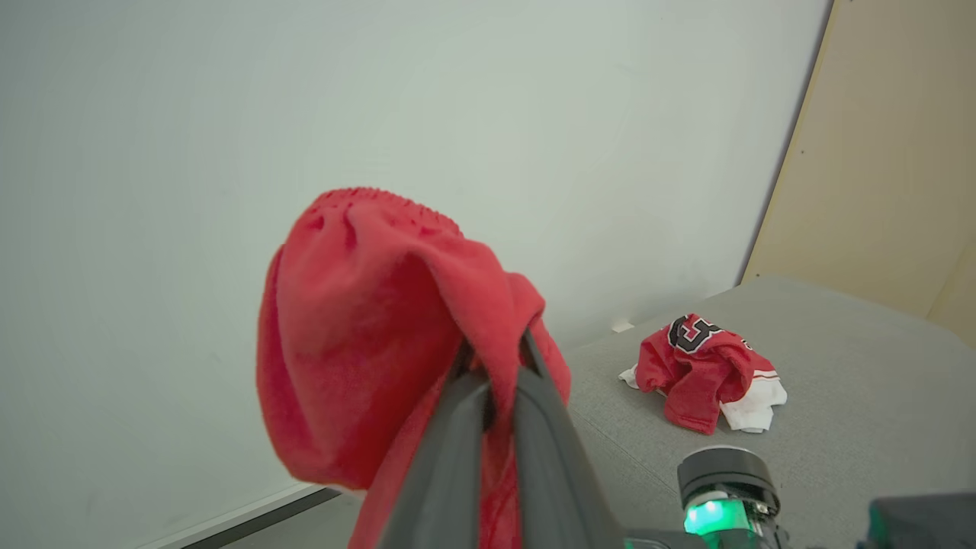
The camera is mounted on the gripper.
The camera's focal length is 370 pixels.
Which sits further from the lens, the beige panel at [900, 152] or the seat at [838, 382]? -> The beige panel is the farther one.
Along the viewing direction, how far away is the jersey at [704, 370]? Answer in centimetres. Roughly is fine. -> Roughly 47 centimetres from the viewpoint.
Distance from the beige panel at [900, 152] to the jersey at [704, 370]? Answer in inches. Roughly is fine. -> Just about 55 inches.
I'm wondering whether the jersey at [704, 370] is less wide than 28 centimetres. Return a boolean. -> true
